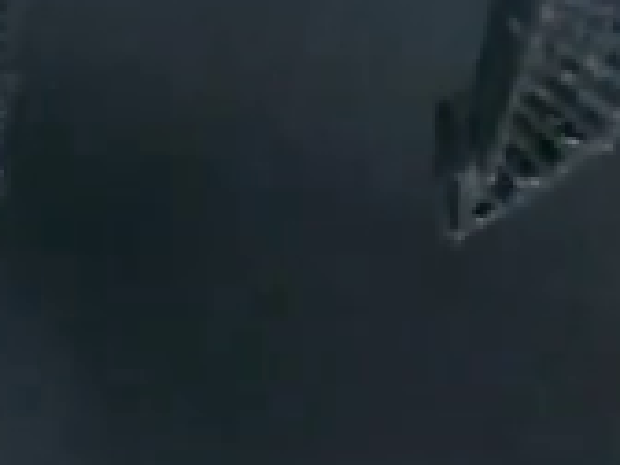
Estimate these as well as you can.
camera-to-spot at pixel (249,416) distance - 246 millimetres.
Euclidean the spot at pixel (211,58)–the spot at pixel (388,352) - 88 millimetres.
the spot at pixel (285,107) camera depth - 244 millimetres.
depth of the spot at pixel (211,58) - 244 millimetres.
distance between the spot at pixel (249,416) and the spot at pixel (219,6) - 105 millimetres.
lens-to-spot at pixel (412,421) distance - 245 millimetres.
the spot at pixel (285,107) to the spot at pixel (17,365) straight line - 96 millimetres.
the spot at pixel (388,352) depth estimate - 245 millimetres.
